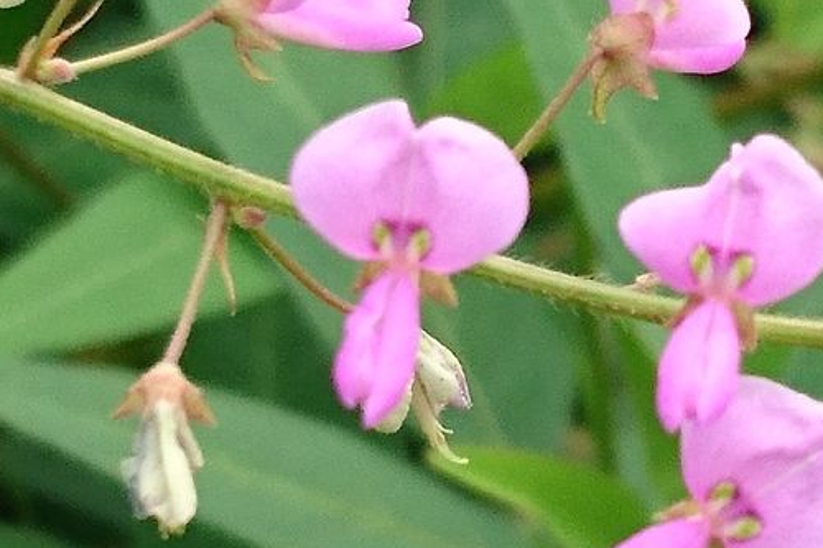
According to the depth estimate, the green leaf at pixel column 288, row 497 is 16.3 cm from the camera.
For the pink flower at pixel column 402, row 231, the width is 0.7 cm.
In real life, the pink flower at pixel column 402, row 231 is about 1.0 cm long.
